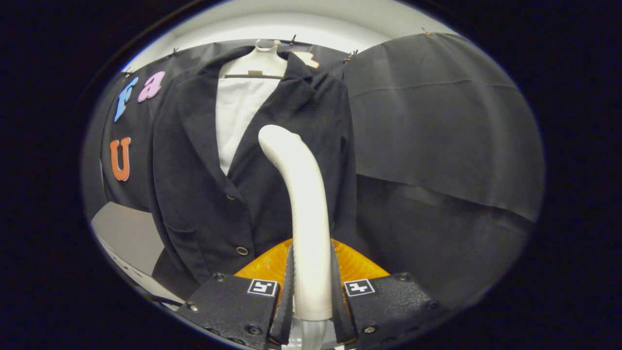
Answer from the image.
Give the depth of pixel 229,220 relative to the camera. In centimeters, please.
21.8 cm

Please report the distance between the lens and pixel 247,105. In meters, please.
0.197 m

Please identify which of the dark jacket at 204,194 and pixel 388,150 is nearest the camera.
the dark jacket at 204,194

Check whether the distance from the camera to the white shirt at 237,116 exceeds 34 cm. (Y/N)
N

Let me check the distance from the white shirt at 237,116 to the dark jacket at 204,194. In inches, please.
5.8 in

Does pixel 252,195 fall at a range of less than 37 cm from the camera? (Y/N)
Y

